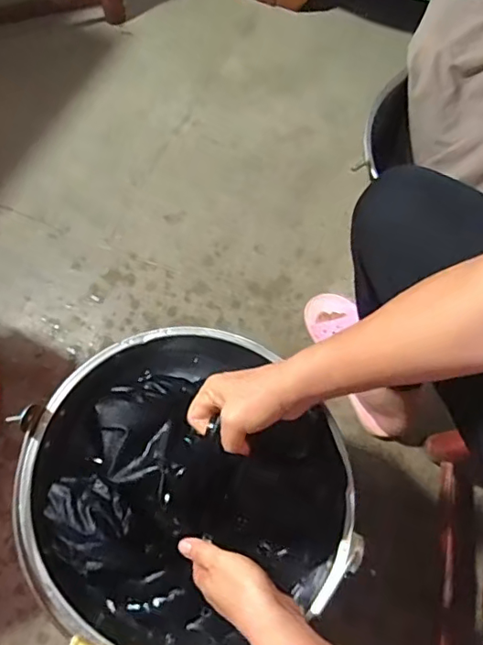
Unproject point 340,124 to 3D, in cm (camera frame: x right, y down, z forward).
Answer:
(19.4, -39.7, 105.7)

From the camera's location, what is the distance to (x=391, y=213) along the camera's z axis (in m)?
0.506

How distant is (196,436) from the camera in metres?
0.516

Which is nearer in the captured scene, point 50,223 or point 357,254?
point 357,254

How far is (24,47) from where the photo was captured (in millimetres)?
1079

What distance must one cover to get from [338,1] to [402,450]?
2.910 ft

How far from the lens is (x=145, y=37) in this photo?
3.564ft

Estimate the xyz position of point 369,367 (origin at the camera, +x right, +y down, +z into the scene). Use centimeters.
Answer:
(10.0, 3.5, 43.5)

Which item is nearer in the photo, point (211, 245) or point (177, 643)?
point (177, 643)

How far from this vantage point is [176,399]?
0.598m

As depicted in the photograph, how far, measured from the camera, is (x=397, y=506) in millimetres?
832

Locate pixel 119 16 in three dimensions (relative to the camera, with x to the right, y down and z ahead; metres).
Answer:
(-0.258, -0.641, 1.082)

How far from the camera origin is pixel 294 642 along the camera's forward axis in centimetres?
41.4

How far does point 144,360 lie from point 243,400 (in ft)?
0.663

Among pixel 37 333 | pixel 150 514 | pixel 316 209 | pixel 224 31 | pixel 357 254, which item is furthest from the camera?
pixel 224 31

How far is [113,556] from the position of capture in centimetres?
54.1

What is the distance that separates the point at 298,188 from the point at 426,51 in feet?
1.111

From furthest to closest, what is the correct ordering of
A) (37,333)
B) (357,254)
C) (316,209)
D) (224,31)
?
(224,31) → (316,209) → (37,333) → (357,254)

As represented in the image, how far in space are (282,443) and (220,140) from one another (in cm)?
69.2

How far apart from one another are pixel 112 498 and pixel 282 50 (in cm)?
96.3

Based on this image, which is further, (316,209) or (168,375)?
(316,209)

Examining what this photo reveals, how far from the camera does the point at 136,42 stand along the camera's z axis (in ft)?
3.520

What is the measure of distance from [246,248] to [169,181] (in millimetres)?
202
